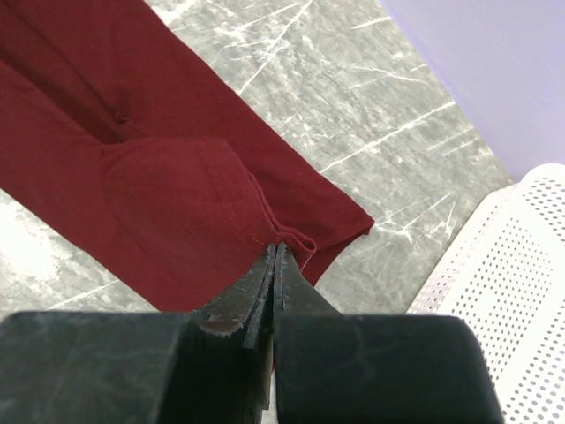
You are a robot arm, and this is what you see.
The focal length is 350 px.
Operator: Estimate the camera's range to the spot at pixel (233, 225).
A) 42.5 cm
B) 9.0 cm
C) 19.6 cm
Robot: C) 19.6 cm
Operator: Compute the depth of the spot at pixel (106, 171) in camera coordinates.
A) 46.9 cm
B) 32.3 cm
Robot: B) 32.3 cm
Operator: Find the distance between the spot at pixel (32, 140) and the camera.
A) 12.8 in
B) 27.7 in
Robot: A) 12.8 in
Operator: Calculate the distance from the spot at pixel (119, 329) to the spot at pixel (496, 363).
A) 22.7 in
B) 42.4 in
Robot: A) 22.7 in
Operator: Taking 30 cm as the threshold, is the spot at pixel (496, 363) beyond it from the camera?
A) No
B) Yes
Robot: B) Yes
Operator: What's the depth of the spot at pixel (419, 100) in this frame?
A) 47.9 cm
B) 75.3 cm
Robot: A) 47.9 cm
